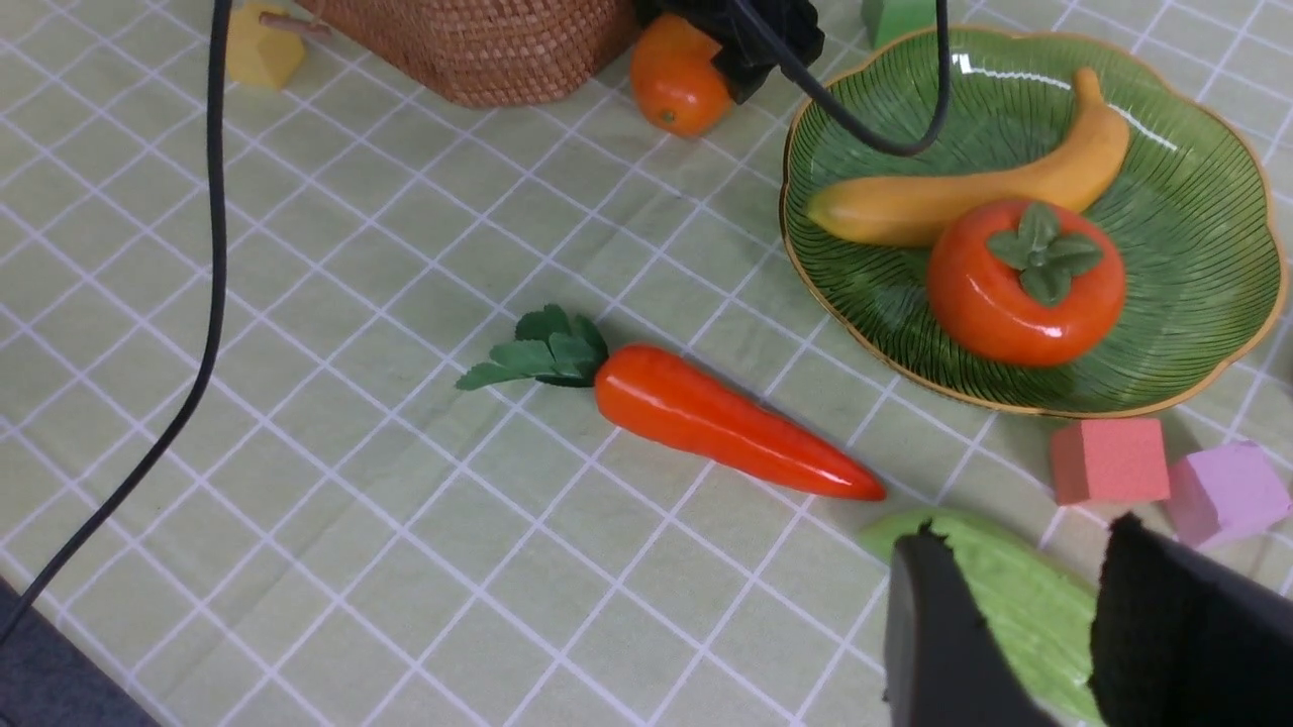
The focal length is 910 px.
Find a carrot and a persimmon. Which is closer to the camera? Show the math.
Carrot: at (662, 400), depth ≈ 42.1 cm
Persimmon: at (680, 89), depth ≈ 50.1 cm
Compare the depths: 42.1 < 50.1
Closer to the camera: carrot
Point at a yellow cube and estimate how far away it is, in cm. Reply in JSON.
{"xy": [267, 48], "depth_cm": 54.6}
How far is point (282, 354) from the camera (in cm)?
47.6
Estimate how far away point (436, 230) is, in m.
0.514
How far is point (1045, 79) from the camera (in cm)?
52.4
